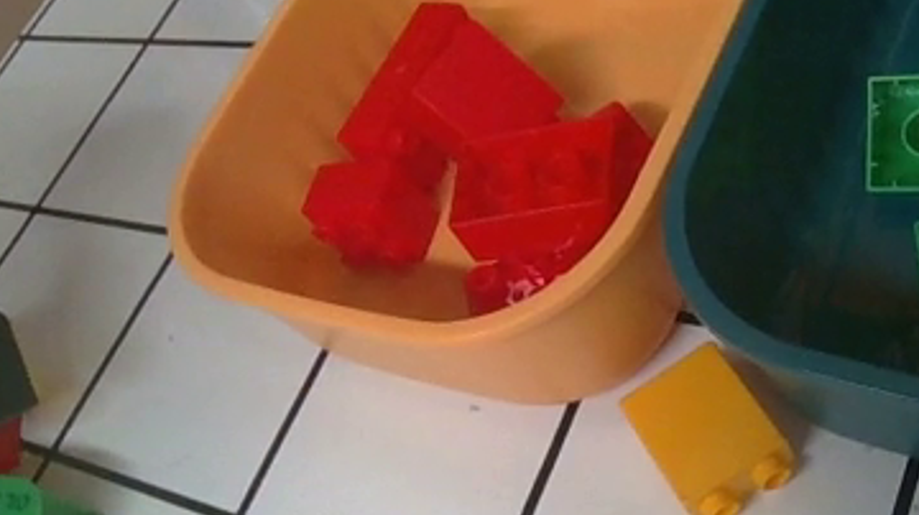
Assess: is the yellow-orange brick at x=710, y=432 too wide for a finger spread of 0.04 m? no
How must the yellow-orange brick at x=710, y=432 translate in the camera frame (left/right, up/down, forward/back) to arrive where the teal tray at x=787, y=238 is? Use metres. right 0.024 / up 0.054 / forward 0.019
